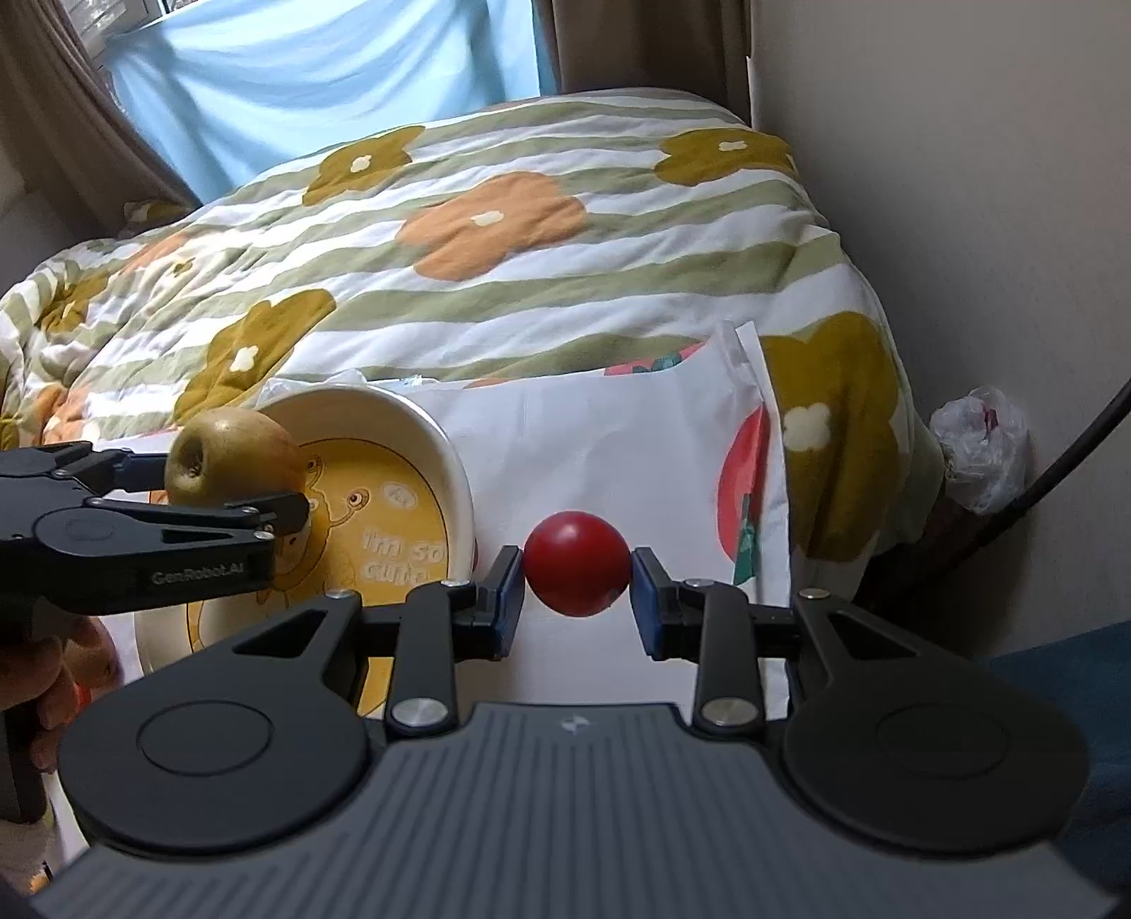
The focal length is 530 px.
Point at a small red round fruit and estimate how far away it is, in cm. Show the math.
Location: (577, 563)
Opposite edges: (538, 524), (614, 600)
Apparent size = sqrt((614 - 538)^2 + (600 - 524)^2) = 107 px
Actual size: about 2.8 cm
Depth = focal length * actual size / apparent size = 530 * 2.8 / 107 = 13.9 cm
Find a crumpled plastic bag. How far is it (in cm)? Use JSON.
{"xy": [980, 439], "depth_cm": 49.6}
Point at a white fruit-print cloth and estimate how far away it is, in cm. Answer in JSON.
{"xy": [601, 439], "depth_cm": 25.8}
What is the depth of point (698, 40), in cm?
98.6
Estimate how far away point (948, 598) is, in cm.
58.2
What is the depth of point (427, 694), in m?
0.062
